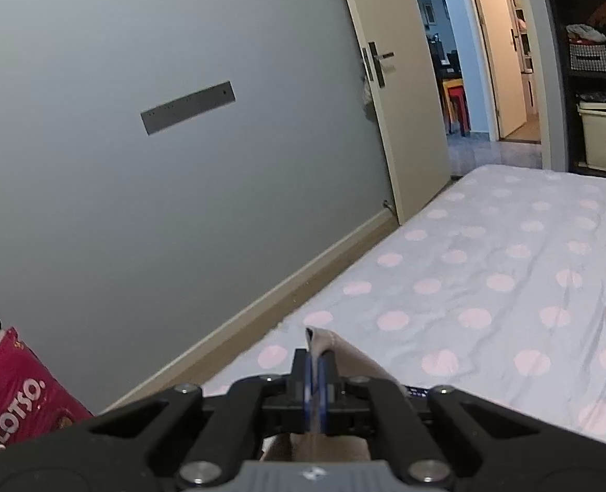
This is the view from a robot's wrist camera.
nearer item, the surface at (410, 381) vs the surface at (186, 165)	the surface at (410, 381)
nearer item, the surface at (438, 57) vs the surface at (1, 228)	the surface at (1, 228)
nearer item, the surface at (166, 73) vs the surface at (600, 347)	the surface at (600, 347)
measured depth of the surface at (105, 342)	1.46 m
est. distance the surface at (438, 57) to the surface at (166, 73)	3.20 m
